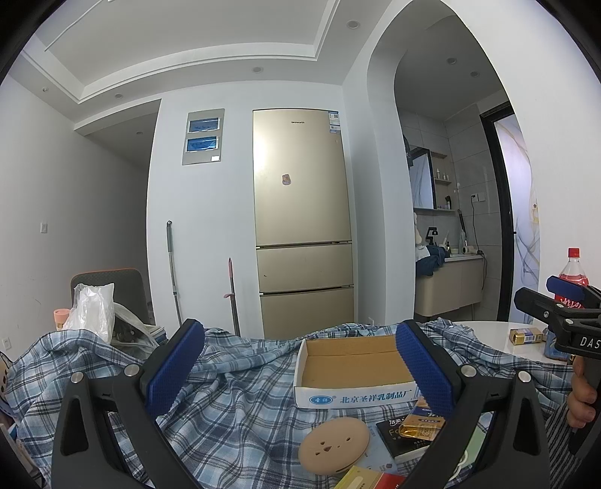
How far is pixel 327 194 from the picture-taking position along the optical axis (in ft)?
4.06

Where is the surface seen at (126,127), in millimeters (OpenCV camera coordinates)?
(-2010, -1454, 1796)

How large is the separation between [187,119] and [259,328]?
1.85m

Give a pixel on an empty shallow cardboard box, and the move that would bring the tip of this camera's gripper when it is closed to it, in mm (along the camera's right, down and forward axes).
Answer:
[353, 371], offset (97, 180, 247)

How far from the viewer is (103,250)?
211.0 centimetres

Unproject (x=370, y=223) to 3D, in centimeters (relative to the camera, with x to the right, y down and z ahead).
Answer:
(49.4, -21.5, 157.6)

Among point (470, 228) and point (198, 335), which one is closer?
point (198, 335)

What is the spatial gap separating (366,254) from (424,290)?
510mm

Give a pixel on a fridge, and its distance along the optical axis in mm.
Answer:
(302, 218), 1222 mm

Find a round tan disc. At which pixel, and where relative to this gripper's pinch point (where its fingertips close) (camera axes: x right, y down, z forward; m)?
(334, 444), offset (0.036, 0.163, 0.046)

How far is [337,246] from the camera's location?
125.6cm

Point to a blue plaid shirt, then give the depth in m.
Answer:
(240, 399), 0.274 m

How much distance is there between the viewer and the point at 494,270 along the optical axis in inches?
60.79

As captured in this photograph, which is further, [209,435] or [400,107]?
[400,107]

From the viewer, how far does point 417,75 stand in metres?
1.30

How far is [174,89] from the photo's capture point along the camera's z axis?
59.31 inches

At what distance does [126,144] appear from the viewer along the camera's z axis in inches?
85.04

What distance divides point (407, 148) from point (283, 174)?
3.272 ft

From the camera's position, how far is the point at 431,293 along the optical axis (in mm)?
1423

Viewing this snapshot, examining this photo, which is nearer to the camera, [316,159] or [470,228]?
[316,159]

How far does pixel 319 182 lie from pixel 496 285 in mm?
1816
